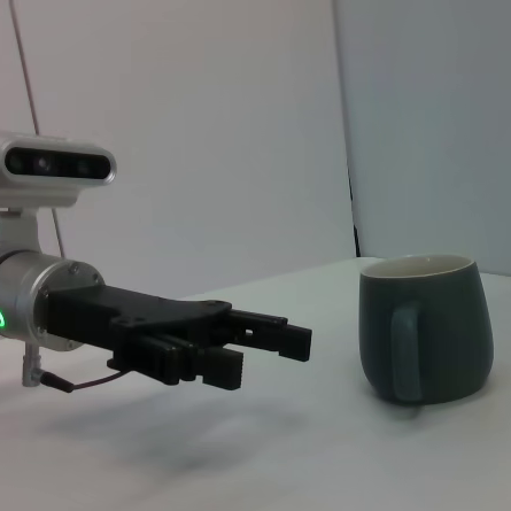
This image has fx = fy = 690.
- I'm curious how wide the cup at (425, 328) is.
- approx. 93 mm
- what is distance of the cup at (425, 328) to the camera
- approx. 458 mm
